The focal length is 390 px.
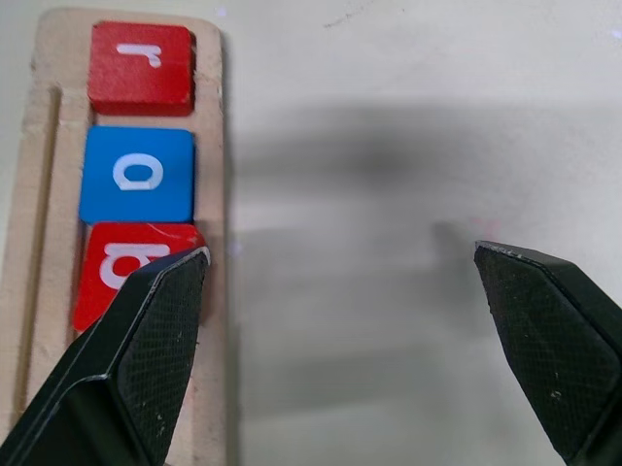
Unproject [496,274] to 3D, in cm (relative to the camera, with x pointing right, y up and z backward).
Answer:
(4.6, -1.0, -9.2)

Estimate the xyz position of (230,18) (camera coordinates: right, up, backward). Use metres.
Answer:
(-0.028, 0.079, -0.141)

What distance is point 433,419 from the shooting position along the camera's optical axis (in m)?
0.109

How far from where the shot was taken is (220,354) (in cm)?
10.4

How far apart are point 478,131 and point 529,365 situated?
3.68 inches

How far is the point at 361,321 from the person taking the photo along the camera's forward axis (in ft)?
0.389

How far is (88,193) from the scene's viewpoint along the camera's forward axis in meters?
0.106

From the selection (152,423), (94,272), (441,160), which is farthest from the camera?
(441,160)

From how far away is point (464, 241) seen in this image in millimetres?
130

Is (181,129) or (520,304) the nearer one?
(520,304)

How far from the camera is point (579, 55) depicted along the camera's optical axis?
6.39 inches

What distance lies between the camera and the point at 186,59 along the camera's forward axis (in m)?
0.119

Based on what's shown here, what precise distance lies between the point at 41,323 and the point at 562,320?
0.391ft

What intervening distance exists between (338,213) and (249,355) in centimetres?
5.3

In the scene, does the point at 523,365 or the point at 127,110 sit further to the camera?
the point at 127,110

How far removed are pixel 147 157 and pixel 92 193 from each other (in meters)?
0.018

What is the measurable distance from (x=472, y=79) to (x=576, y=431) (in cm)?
12.9

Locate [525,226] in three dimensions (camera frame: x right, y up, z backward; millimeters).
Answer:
(77, 2, -134)

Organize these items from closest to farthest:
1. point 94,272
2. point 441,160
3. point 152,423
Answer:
point 152,423 < point 94,272 < point 441,160

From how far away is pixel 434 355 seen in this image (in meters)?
0.115

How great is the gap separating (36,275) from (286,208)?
0.239 ft

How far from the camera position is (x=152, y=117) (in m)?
0.120
